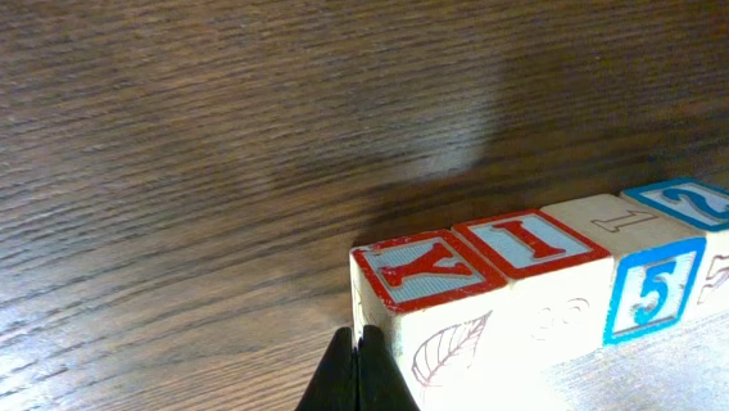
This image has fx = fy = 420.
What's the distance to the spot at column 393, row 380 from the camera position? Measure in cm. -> 7.1 centimetres.
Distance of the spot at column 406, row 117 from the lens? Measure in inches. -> 4.1 inches.
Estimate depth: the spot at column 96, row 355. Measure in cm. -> 10.3 centimetres.
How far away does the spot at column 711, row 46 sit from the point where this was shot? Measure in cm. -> 12.8 centimetres.
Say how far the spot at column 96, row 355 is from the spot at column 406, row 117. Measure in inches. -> 3.8 inches.
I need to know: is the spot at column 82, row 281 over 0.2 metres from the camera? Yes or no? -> No.
